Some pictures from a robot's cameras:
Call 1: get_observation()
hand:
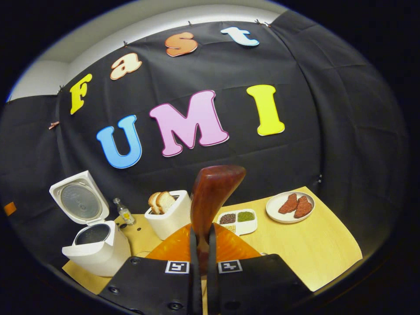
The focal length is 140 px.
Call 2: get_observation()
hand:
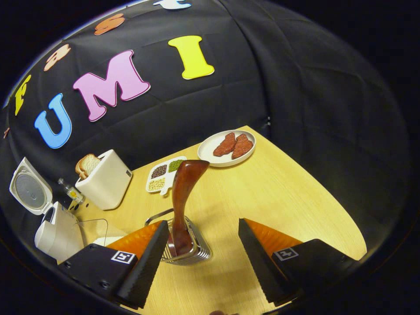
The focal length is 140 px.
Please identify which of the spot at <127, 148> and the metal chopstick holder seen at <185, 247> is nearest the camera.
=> The metal chopstick holder seen at <185, 247>
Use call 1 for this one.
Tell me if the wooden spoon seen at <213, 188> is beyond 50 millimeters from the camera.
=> Yes
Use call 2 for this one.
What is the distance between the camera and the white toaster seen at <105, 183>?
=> 371 millimeters
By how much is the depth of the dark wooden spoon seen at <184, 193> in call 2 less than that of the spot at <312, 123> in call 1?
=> 491 millimeters
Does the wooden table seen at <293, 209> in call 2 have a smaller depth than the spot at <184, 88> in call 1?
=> Yes
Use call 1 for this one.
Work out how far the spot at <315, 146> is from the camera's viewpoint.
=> 669 millimeters
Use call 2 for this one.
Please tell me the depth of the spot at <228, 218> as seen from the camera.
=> 265 millimeters
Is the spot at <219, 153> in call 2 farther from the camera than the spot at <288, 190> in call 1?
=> No
